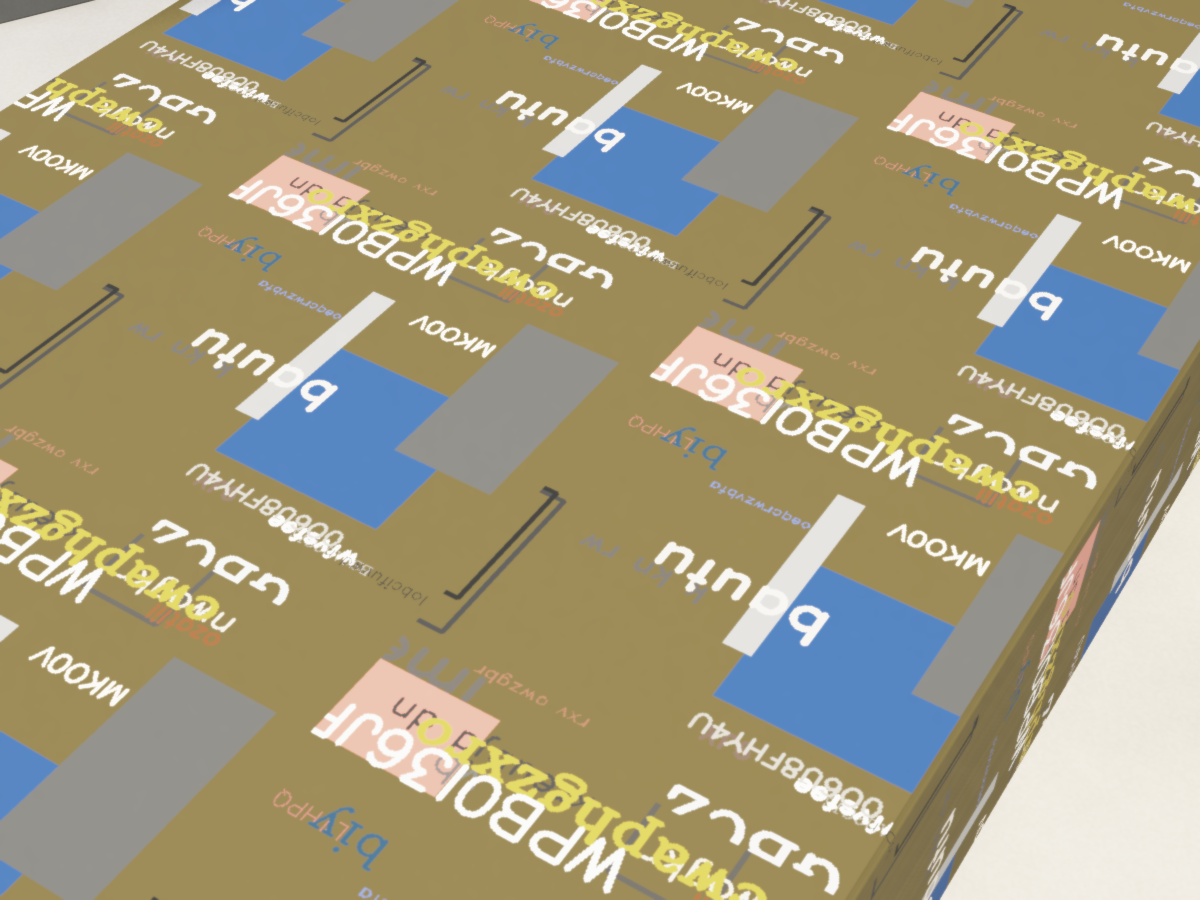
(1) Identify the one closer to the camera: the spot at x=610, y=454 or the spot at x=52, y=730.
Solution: the spot at x=52, y=730
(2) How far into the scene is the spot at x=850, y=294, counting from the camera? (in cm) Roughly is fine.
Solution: roughly 29 centimetres
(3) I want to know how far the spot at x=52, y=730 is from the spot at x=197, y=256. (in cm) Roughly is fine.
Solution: roughly 9 centimetres
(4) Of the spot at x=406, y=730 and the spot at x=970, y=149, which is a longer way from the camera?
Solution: the spot at x=970, y=149
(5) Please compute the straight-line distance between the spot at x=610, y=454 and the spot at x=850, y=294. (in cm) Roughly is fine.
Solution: roughly 5 centimetres
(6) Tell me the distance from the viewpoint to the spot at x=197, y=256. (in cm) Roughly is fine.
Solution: roughly 29 centimetres
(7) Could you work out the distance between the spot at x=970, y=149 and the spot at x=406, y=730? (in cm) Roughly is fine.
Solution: roughly 15 centimetres
